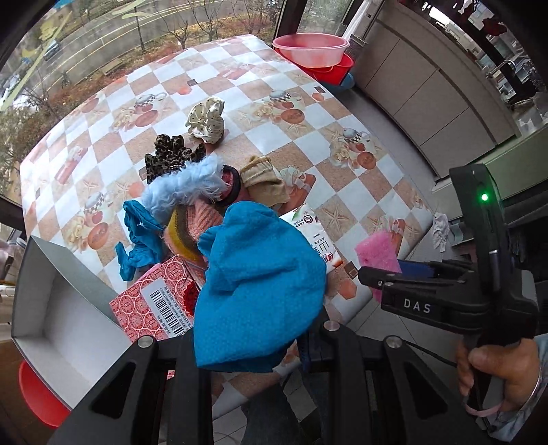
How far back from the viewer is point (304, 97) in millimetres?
399

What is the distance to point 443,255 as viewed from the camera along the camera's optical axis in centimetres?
107.8

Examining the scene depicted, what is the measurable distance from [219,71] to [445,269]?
0.565 meters

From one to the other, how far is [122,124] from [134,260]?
30.2cm

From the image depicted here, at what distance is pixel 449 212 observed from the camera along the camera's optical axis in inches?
43.51

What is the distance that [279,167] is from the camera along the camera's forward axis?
0.345 m

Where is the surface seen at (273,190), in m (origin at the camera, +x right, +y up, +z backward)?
(0.006, 0.058, -0.278)

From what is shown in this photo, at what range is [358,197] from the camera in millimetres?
361

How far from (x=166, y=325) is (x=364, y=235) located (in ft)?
1.085

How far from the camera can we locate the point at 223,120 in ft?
1.045

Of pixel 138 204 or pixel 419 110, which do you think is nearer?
pixel 138 204

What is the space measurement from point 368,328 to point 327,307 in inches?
31.33

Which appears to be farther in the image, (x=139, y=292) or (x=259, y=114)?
(x=259, y=114)

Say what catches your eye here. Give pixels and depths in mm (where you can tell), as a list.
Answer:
- red patterned carton (154, 301): 134 mm
- dotted cream scrunchie (207, 120): 299 mm
- pink sponge (377, 246): 195 mm
- tan sock (265, 181): 273 mm
- open grey box (58, 308)
- leopard scrunchie (168, 157): 294 mm

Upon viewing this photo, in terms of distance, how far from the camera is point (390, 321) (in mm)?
908

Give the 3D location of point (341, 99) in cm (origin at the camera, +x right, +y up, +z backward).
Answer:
(50.6, 93.8, -118.5)

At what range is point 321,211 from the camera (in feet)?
1.121

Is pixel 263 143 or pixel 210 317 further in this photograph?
pixel 263 143
